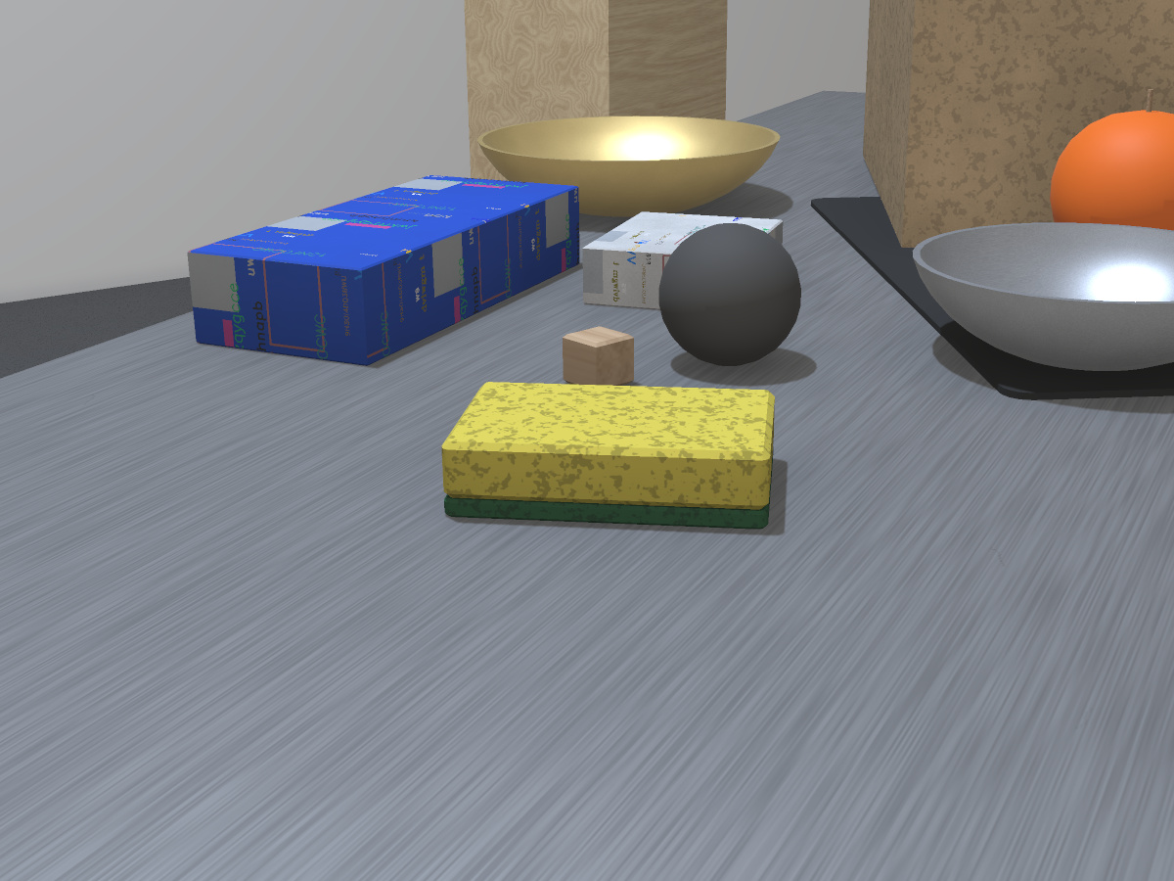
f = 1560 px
**Work out how far the ball at (730, 294) is from pixel (1124, 23). Use metres.**
0.311 metres

**Work out how far the bowl at (1059, 273) is from the sponge at (612, 455). Use metres.**
0.304 metres

**Work out how far pixel (945, 61) is from pixel (92, 233). Use metres.**
3.388 metres

**Work out how far pixel (397, 797) is from pixel (251, 339). Use metres.**
0.359 metres

**Work out how far pixel (1067, 322) is from pixel (759, 303). Use metres.**
0.113 metres

